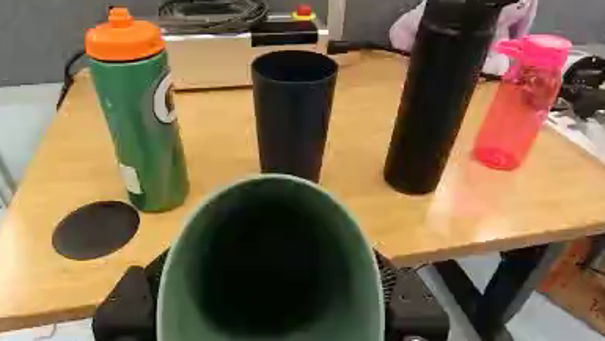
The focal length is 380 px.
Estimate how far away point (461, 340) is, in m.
1.058
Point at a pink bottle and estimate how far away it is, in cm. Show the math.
Pixel: (530, 87)
Edges: (498, 169), (536, 35)
Size in the image = √((536 - 498)² + (169 - 35)²) = 139 px
Actual size ≈ 17.8 cm
Distance = focal length × actual size / size in the image = 380 × 17.8 / 139 = 48.7 cm
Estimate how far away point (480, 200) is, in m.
0.482
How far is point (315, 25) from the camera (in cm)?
70.0
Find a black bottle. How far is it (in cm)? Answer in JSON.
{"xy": [464, 8], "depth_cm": 34.2}
